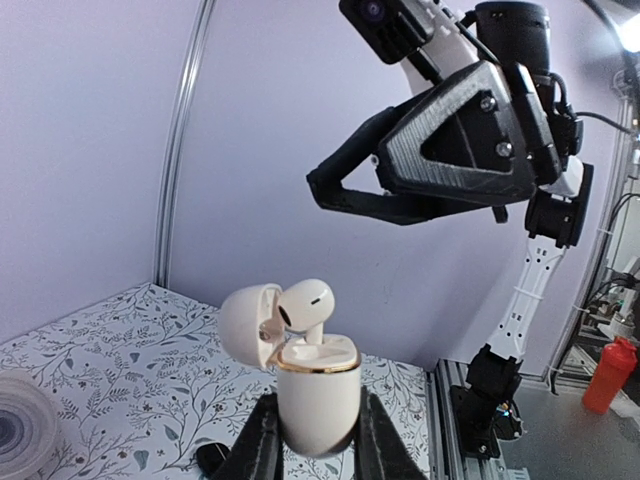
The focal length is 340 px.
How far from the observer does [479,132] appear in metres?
0.133

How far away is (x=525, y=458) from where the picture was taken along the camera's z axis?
399 mm

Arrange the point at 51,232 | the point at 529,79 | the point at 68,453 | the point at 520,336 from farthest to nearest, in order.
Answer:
the point at 51,232, the point at 520,336, the point at 68,453, the point at 529,79

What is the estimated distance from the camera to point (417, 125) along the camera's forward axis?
0.365 ft

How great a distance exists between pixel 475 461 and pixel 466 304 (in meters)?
0.352

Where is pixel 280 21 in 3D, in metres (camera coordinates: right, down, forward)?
(-0.085, -0.497, 0.683)

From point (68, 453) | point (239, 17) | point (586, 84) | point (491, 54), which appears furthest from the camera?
point (239, 17)

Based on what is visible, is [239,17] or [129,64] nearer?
[129,64]

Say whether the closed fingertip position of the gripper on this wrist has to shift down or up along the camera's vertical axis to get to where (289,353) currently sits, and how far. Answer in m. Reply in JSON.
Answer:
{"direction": "up", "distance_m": 0.021}

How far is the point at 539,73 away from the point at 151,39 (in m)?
0.727

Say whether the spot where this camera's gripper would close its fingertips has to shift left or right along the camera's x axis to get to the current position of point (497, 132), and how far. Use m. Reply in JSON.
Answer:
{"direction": "right", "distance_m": 0.077}

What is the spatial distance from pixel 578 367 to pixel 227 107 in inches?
45.87

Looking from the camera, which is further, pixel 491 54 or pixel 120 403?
pixel 120 403

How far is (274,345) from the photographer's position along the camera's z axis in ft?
0.287

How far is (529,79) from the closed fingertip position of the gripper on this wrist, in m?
0.170

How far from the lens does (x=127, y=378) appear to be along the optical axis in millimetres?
448

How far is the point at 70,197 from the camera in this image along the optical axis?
0.519m

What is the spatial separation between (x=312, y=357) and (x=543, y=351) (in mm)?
820

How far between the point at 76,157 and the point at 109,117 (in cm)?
10.8

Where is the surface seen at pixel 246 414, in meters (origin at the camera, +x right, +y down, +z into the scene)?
(-0.104, 0.264, 0.450)

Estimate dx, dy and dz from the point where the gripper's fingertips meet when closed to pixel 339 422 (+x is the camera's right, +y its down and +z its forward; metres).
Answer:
(0.005, -0.007, -0.020)

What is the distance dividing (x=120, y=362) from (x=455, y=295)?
664mm

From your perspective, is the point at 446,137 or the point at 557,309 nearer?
the point at 446,137

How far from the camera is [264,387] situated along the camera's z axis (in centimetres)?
52.5

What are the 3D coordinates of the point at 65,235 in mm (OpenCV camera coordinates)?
(-475, 0, 524)

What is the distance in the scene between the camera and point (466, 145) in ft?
0.458

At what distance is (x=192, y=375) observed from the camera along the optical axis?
19.90 inches
